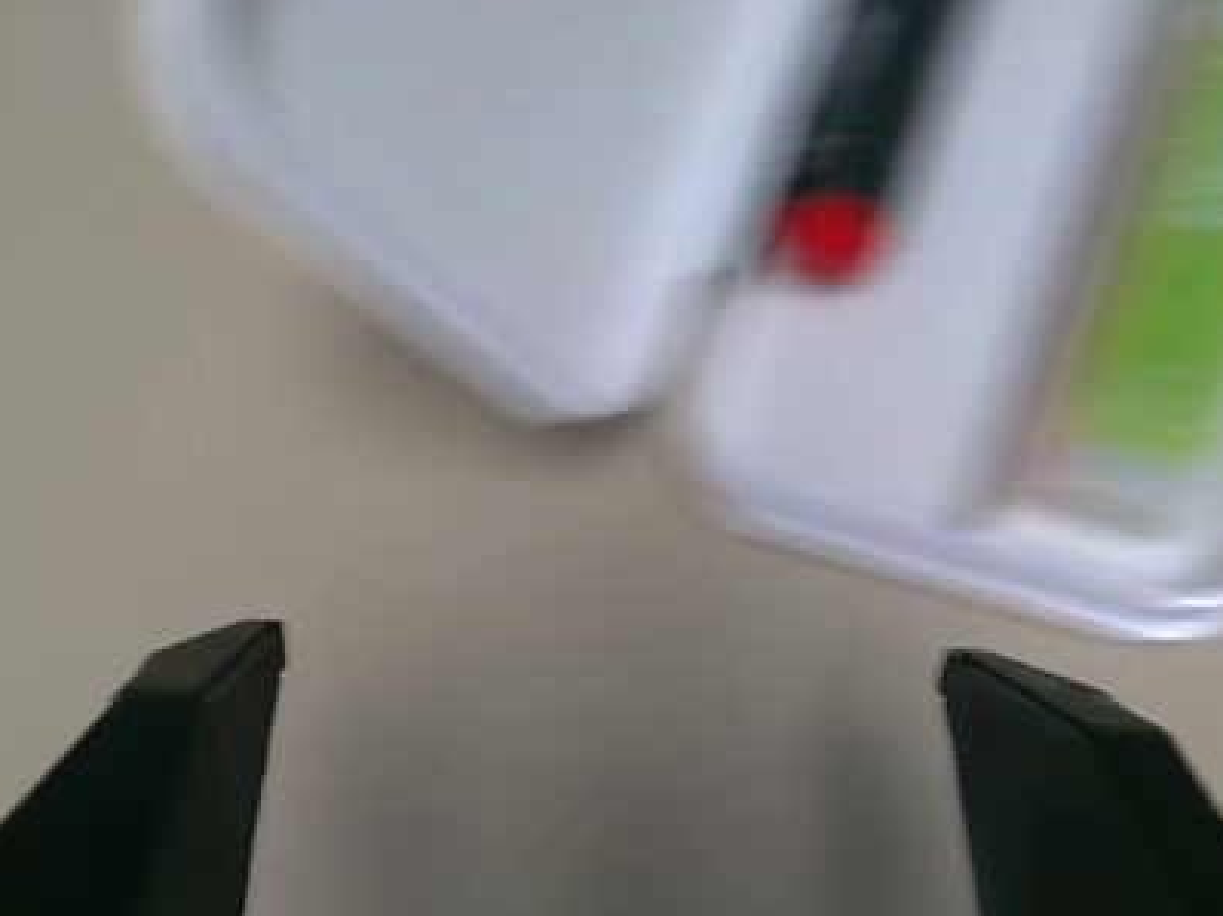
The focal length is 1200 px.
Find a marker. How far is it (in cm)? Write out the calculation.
Pixel: (832, 228)
Edges: (832, 64), (920, 93)
Apparent size = √((920 − 832)² + (93 − 64)²) = 93 px
Actual size ≈ 1.4 cm
Depth = focal length × actual size ÷ apparent size = 1200 × 1.4 ÷ 93 = 18.1 cm
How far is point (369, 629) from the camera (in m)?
0.197
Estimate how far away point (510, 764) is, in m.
0.186
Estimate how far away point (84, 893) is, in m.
0.082
